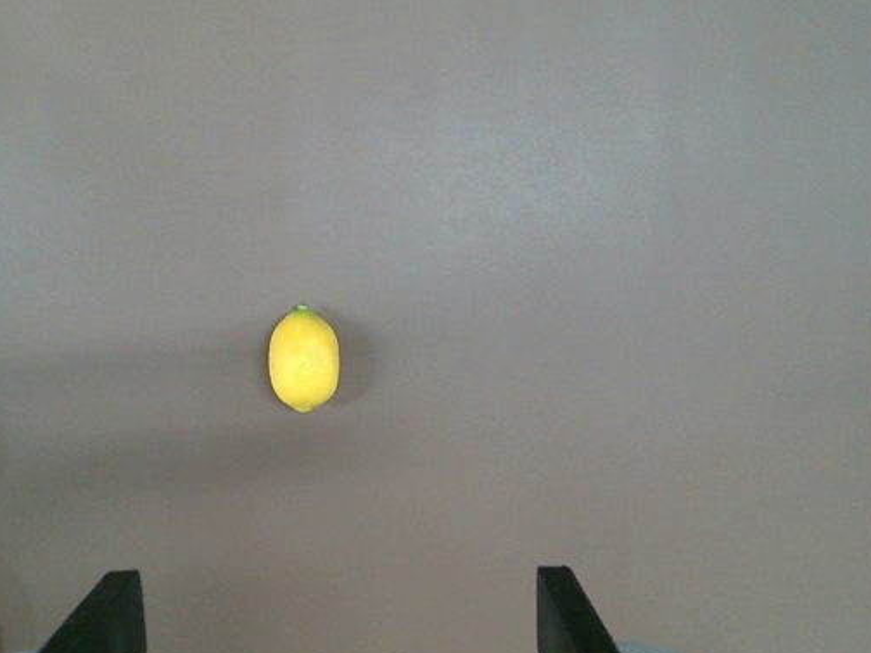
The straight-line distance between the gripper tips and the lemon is 403 mm.
